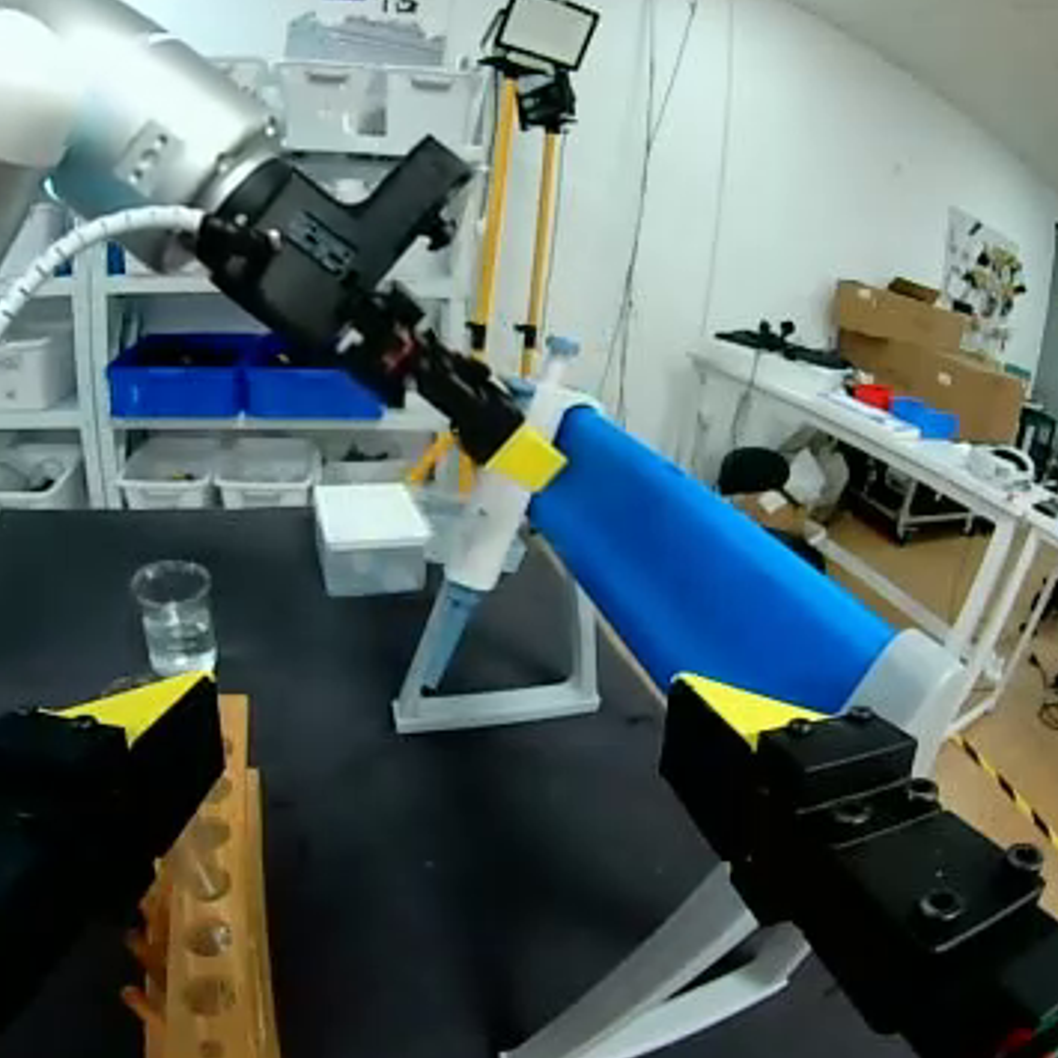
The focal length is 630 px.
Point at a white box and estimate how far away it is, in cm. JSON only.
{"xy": [371, 531], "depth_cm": 61.3}
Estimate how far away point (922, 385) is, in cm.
237.9
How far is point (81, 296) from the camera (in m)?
1.599
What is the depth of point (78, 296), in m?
1.596
